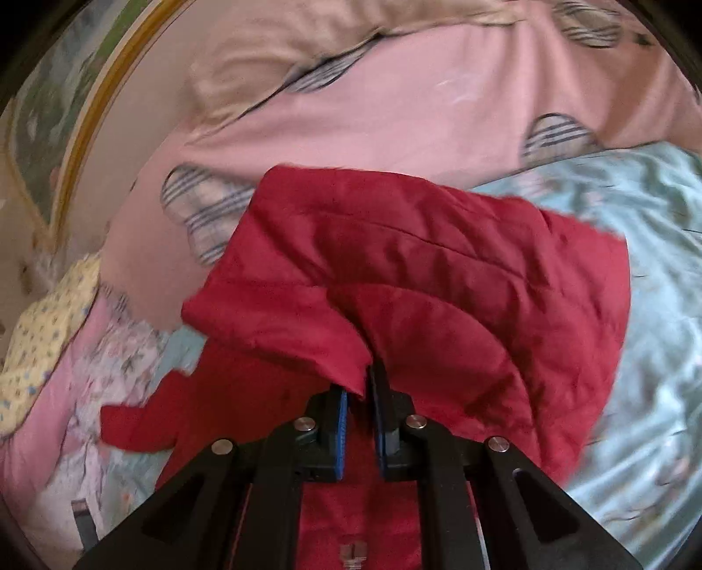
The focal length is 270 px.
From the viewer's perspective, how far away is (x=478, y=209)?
13.0 centimetres

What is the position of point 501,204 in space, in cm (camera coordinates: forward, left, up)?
(12.7, -8.0, 5.3)

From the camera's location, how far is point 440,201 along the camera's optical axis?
0.13 meters

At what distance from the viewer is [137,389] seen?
55.0 cm

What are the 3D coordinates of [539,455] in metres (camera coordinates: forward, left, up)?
(0.084, -0.080, -0.068)

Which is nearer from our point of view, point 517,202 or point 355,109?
point 517,202

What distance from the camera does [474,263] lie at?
0.396 ft

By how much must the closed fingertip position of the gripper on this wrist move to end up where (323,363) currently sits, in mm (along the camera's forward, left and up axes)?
(-34, 13, 14)

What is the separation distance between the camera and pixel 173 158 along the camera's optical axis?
34.7 centimetres

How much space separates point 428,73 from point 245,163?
0.991 feet

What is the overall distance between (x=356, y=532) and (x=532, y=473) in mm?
177

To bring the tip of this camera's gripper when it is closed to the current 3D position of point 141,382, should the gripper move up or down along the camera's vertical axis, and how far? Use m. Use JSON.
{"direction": "down", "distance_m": 0.196}

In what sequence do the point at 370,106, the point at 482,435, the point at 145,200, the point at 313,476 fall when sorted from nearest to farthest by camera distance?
the point at 313,476
the point at 482,435
the point at 370,106
the point at 145,200

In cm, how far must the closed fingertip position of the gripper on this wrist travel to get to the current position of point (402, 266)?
5.8

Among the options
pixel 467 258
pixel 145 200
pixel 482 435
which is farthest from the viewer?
pixel 145 200

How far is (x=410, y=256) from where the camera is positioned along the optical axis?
0.426 feet

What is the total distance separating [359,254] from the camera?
13.7 cm

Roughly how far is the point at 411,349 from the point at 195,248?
0.48m

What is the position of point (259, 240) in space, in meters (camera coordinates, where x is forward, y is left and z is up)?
(0.143, 0.054, 0.034)

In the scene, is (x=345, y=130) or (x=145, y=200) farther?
(x=145, y=200)

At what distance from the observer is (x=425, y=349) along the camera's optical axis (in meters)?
0.12

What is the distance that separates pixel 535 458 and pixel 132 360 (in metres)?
0.88

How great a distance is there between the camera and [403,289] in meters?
0.13

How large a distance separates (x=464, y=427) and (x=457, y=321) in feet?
0.16

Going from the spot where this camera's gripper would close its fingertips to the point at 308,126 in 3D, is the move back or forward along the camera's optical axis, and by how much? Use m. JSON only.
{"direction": "forward", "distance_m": 0.192}

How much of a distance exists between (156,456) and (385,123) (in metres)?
0.75

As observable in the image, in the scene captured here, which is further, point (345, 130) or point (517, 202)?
point (345, 130)
